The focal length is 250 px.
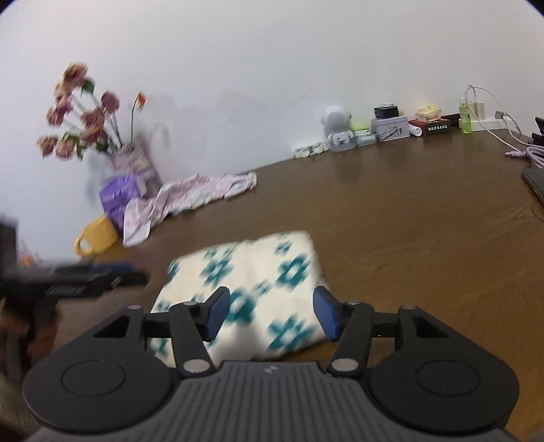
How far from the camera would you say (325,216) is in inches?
14.71

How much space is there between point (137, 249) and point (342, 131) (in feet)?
2.071

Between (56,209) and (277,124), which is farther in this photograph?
(56,209)

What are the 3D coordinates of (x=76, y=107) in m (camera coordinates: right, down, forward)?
(-0.806, -0.507, 0.718)

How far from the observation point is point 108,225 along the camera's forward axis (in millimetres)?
622

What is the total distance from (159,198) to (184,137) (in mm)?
273

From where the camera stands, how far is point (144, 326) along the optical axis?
0.249 feet

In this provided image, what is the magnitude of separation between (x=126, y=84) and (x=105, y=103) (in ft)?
0.612

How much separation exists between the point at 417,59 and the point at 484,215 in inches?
25.49

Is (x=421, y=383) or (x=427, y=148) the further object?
(x=427, y=148)

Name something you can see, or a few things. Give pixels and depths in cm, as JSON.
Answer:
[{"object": "purple pack", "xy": [119, 194], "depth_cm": 65.0}, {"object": "crumpled pink floral garment", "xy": [190, 197], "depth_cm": 62.4}, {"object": "brown table", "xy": [408, 221], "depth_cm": 29.0}, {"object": "yellow mug", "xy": [97, 238], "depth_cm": 59.3}]

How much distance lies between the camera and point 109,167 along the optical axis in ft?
2.834

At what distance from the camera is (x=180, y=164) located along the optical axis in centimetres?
83.6

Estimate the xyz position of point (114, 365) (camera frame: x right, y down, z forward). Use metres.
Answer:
(-0.040, 0.034, 0.049)

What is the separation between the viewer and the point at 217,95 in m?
0.711

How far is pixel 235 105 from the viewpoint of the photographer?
28.53 inches

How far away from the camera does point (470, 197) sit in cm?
28.2

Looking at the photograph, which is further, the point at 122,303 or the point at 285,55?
the point at 285,55
